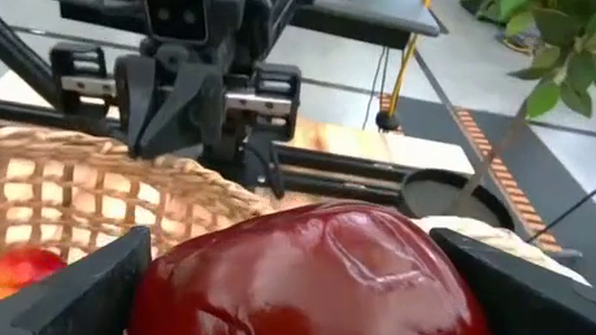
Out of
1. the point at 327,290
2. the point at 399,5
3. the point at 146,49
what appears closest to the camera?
the point at 327,290

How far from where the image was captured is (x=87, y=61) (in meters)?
0.297

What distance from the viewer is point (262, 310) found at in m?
0.071

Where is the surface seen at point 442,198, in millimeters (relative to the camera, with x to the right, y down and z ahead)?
(158, 34, 482)

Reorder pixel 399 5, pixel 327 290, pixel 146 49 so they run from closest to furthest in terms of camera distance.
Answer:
pixel 327 290 < pixel 146 49 < pixel 399 5

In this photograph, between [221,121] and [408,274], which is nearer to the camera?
[408,274]

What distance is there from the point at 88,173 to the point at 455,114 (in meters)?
2.751

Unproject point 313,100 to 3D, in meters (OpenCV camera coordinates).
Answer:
(0.082, -0.380, 2.419)

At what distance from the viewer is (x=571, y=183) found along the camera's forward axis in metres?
2.447

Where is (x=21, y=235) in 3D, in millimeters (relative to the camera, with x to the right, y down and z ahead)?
(-218, 54, 309)

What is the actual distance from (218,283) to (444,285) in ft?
0.139

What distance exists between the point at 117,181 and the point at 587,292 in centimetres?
30.2

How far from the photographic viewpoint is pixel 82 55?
0.294m

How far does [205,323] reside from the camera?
7.1cm

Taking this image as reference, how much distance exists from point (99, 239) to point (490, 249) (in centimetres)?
31.7

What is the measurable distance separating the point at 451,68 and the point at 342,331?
360.9cm

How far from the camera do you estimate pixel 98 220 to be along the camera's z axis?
0.321 m

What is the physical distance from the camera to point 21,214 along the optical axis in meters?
0.302

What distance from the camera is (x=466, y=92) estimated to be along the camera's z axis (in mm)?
3084

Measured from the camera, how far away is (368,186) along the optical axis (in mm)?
591

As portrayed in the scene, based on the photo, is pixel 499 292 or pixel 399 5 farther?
pixel 399 5

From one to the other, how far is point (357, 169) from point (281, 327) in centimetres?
54.8

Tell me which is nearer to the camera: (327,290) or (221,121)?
(327,290)
